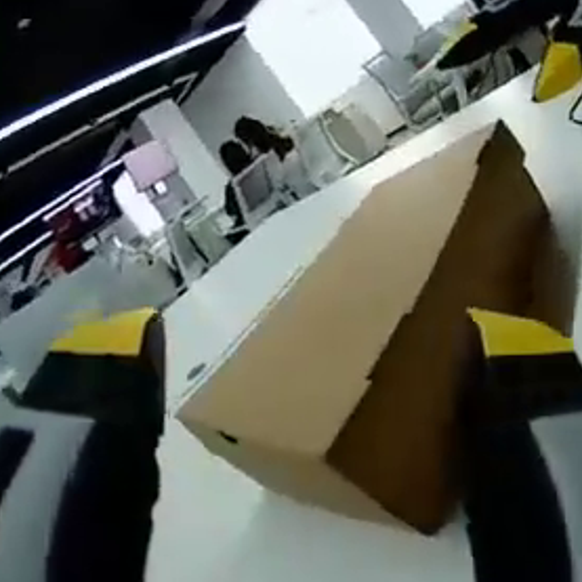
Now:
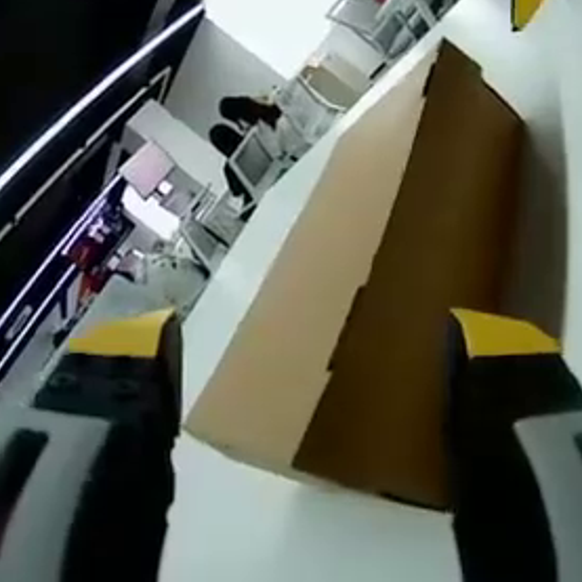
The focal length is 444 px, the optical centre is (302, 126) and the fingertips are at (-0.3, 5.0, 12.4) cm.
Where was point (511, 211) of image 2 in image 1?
[523, 290]
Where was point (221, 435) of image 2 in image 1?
[227, 428]
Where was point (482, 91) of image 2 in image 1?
[521, 175]
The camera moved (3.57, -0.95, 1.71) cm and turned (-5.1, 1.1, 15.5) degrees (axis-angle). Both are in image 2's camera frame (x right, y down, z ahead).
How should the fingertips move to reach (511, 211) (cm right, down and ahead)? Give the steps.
In image 1: (523, 290)
Lens distortion: too large to triangulate
Depth by eye ~ 26.3 cm
Right of the camera ~ 13.6 cm
Down from the camera ~ 5.5 cm
Offset = (right, down, depth) - fingertips = (13.6, 5.5, 26.3) - (-0.3, 5.0, 12.4) = (13.9, 0.5, 13.9) cm
If I closed now, would that point be between the fingertips? no
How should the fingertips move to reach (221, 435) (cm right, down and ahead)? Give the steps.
In image 1: (227, 428)
Lens distortion: too large to triangulate
Depth by eye ~ 17.8 cm
Right of the camera ~ -4.0 cm
Down from the camera ~ 15.3 cm
Offset = (right, down, depth) - fingertips = (-4.0, 15.3, 17.8) - (-0.3, 5.0, 12.4) = (-3.7, 10.3, 5.4) cm
If I closed now, would that point be between the fingertips? no
